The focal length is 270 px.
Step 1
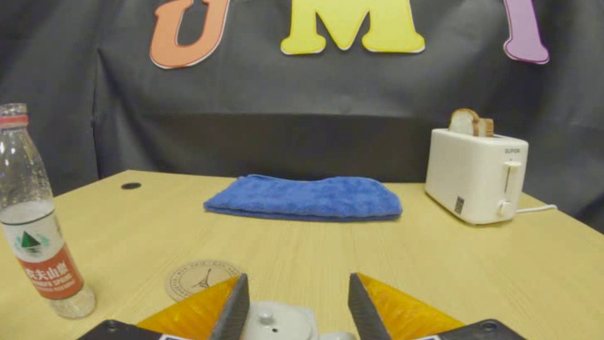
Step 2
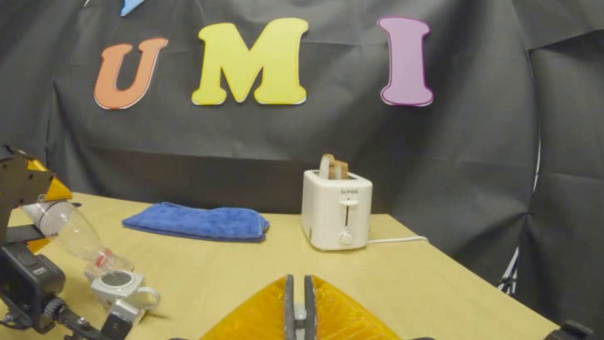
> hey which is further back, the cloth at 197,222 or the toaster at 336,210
The cloth lies farther out.
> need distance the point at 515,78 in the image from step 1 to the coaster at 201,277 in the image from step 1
The distance is about 781 mm.
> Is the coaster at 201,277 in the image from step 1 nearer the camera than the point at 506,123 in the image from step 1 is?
yes
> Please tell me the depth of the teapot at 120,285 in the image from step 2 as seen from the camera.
Estimated at 252 mm.
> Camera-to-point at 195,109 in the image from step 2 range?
I'd estimate 777 mm.
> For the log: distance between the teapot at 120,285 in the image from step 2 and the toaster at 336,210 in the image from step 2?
They're about 422 mm apart.
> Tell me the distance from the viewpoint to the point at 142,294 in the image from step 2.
That's 257 mm.
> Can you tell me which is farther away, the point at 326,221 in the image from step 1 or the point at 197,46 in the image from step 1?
The point at 197,46 in the image from step 1 is deeper.
